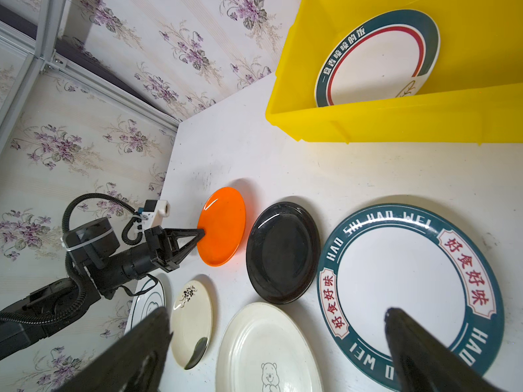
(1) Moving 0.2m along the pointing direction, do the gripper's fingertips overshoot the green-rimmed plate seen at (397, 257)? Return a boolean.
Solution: true
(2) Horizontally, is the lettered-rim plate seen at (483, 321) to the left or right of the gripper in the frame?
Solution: right
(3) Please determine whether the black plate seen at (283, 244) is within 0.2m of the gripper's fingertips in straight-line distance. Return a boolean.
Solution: false
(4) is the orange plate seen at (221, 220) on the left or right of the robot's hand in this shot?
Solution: left
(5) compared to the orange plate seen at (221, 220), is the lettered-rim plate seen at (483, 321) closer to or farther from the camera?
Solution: closer
